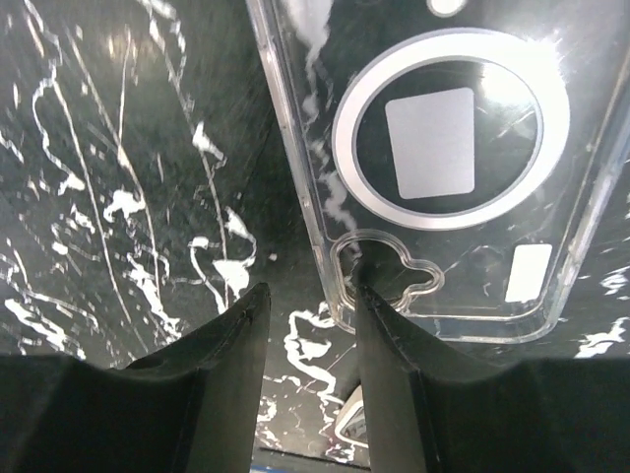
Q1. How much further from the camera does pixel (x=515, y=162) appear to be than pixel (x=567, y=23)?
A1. 23 mm.

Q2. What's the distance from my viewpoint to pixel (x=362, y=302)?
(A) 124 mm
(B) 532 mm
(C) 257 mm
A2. A

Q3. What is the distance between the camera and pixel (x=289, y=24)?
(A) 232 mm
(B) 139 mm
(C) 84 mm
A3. C

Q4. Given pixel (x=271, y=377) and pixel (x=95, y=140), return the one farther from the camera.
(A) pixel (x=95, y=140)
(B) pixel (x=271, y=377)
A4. B

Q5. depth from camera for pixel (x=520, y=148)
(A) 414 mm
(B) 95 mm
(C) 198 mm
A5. B

